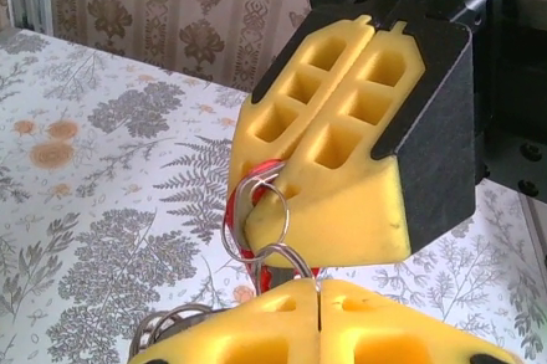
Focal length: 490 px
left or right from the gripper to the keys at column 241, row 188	Left
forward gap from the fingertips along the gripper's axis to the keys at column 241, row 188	2.4 centimeters
